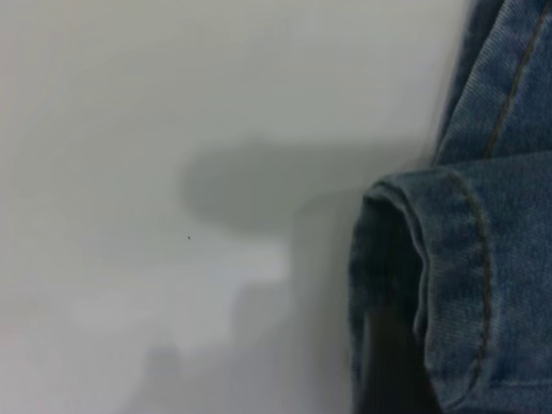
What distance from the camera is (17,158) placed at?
164mm

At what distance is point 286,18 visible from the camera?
0.538 ft

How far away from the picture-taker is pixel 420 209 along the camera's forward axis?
0.144 metres

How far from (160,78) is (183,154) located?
21mm

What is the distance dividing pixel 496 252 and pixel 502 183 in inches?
0.75

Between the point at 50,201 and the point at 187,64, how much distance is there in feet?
0.169

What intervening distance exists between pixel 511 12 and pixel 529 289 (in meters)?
0.080

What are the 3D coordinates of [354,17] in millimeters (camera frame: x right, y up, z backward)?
(21, 51, -164)

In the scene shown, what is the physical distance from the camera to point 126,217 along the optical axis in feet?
0.529

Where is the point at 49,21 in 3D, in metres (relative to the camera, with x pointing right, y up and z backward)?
(-0.061, 0.050, -0.165)

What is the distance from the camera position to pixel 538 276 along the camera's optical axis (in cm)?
14.2

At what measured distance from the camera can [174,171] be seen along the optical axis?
162mm

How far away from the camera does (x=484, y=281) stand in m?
0.141

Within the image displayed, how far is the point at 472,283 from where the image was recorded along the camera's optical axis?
0.141 metres

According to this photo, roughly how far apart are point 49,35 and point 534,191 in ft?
0.433

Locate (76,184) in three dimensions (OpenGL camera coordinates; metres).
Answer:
(-0.053, 0.006, -0.162)

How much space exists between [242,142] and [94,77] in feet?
0.143

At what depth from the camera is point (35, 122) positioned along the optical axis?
0.539ft
